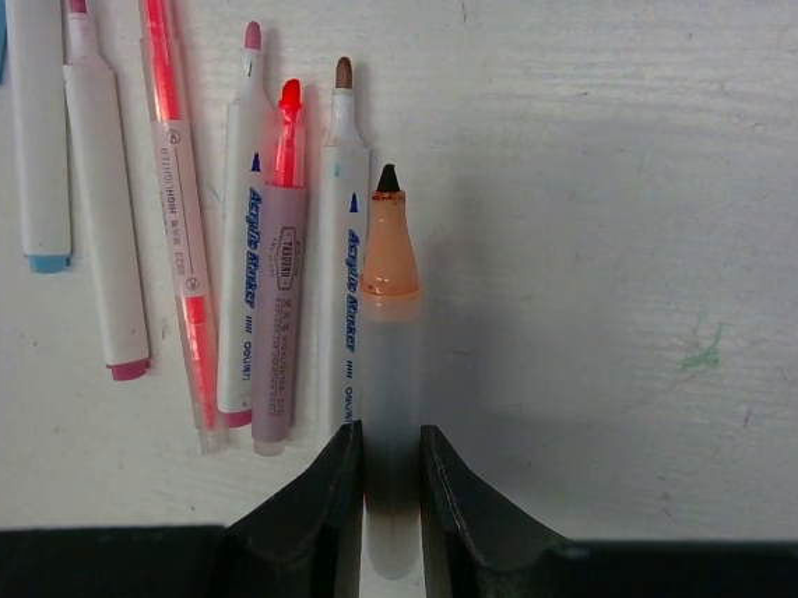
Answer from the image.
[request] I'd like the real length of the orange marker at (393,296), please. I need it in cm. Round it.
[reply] 10 cm.
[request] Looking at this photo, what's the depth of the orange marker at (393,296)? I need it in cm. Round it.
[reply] 12 cm.
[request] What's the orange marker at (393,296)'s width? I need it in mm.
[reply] 13 mm.
